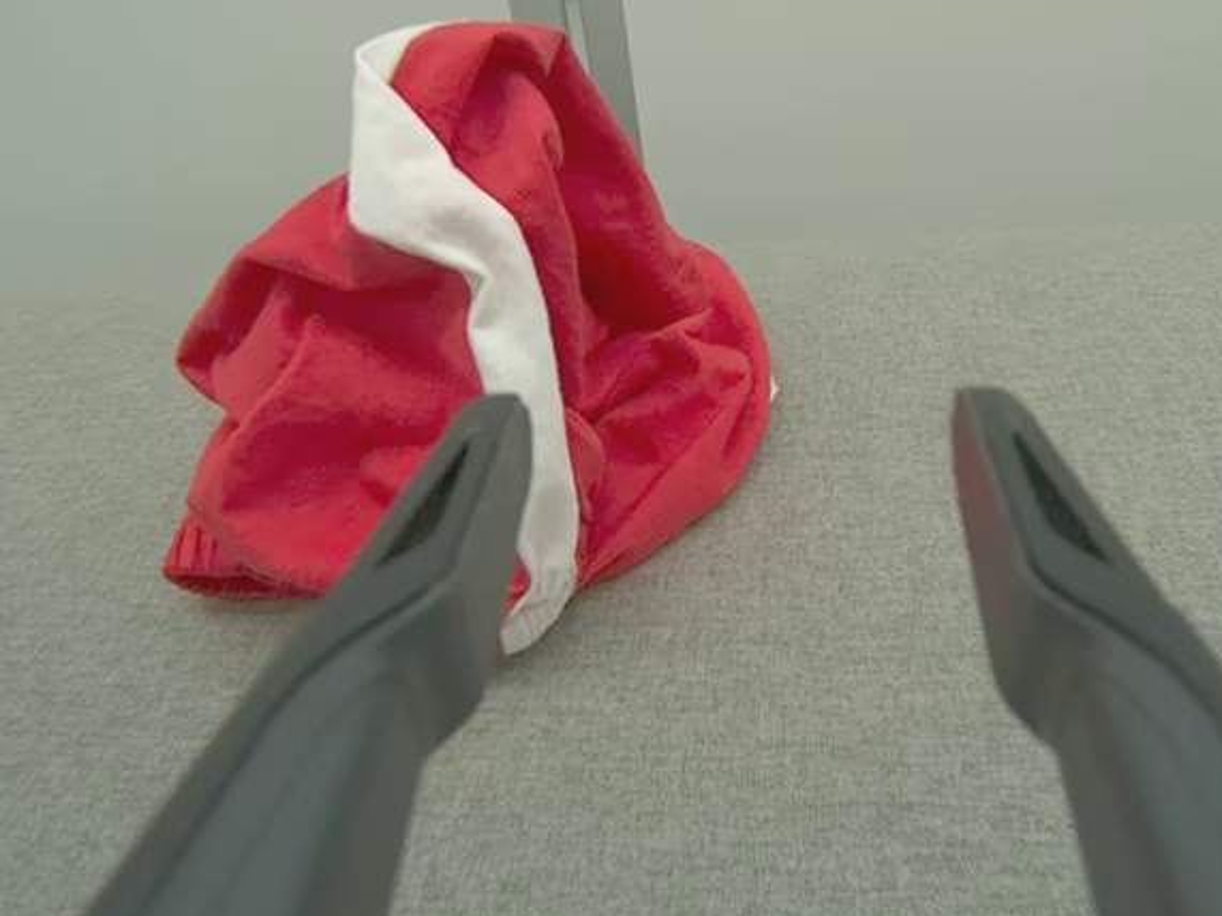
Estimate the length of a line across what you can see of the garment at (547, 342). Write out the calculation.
True span ~ 15.6 cm
Opposite edges: (222, 280), (768, 385)
Span in pixels = sqrt((768 - 222)**2 + (385 - 280)**2) = 556 px
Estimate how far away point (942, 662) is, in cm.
25.6
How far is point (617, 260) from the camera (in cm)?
30.9
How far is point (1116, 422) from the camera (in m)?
0.330
